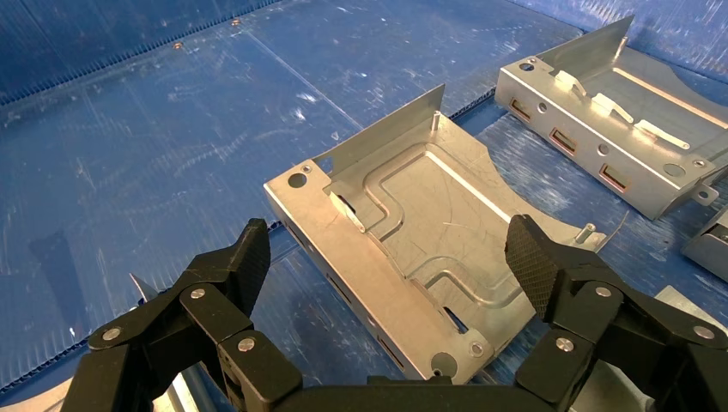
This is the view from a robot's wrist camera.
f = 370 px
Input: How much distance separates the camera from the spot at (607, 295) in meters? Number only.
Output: 0.100
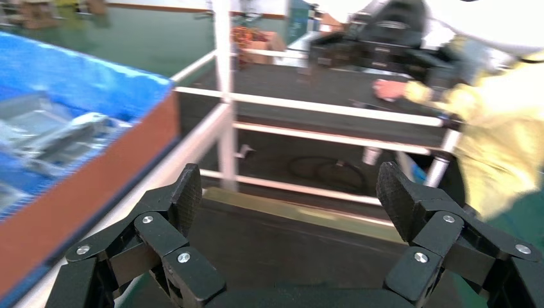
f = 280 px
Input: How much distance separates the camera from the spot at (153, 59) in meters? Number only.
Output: 3.072
